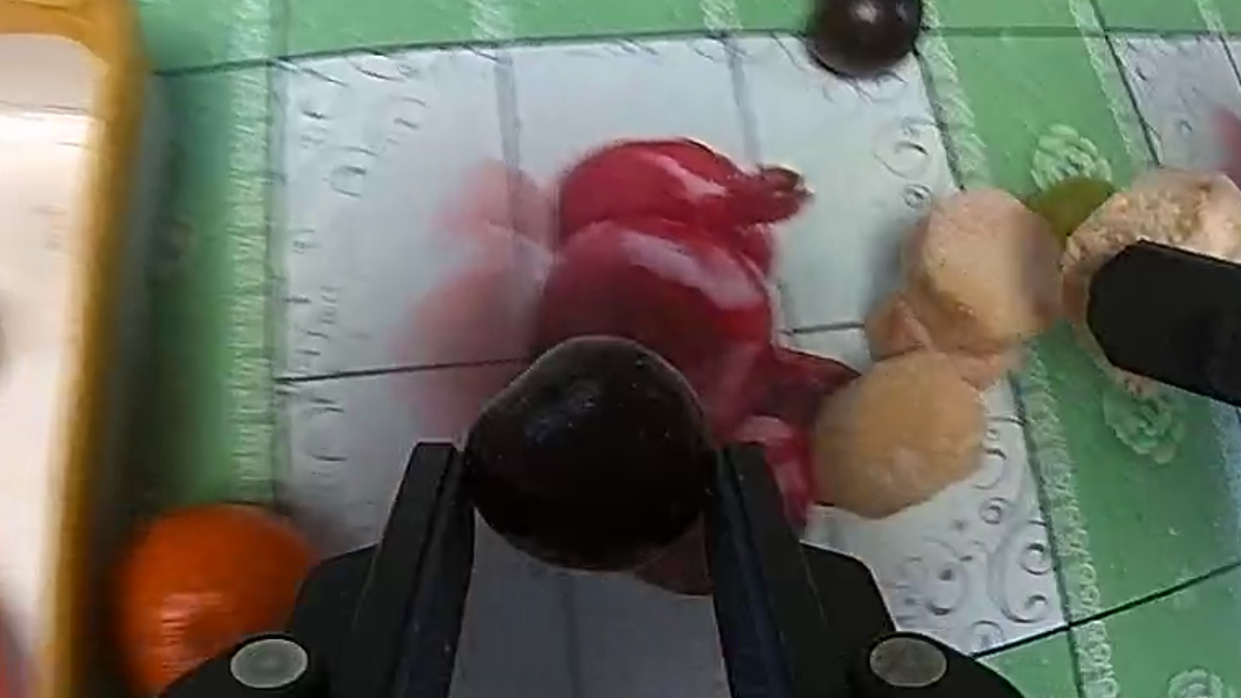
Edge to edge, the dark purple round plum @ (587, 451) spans 2.9 cm.
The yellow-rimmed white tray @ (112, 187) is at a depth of 14.1 cm.
